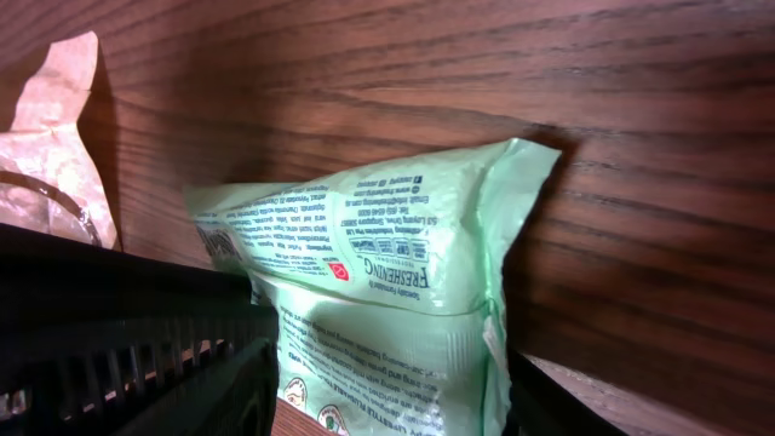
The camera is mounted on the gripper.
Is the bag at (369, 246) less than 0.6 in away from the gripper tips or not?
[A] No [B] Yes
[A] No

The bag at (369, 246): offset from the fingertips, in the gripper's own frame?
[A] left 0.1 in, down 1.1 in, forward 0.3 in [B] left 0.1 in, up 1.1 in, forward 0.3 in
[B] left 0.1 in, up 1.1 in, forward 0.3 in

